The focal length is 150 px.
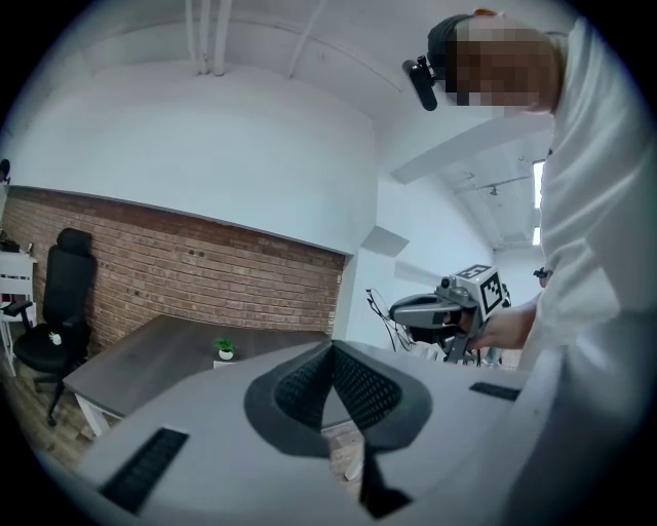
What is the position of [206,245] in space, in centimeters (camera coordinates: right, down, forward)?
(-82.2, -13.0, 88.7)

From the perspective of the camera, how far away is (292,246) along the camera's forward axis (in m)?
1.147

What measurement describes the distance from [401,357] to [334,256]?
4.044 feet

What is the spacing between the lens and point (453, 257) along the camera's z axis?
2020mm

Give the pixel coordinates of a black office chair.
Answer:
(55, 308)

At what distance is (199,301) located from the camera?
33.66 inches

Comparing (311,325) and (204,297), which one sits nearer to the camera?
(204,297)

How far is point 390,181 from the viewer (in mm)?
1152

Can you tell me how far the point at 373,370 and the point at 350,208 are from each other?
127.0 cm

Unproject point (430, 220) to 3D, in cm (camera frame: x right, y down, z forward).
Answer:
(132.9, -57.1, 176.4)

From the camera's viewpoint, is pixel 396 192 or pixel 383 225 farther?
pixel 396 192

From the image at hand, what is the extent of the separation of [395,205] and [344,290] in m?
0.806

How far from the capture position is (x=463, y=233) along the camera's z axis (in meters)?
2.286

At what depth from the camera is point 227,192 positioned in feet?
2.717

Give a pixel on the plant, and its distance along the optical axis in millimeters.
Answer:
(225, 348), 558 millimeters

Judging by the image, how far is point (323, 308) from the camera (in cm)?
125.3

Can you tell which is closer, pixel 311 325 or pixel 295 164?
pixel 295 164

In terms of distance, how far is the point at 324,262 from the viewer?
4.153 ft

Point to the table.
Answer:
(154, 354)

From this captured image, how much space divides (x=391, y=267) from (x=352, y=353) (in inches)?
52.94

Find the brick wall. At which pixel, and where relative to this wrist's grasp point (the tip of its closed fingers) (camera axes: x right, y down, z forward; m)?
(205, 277), offset (-0.832, 0.039, 0.771)
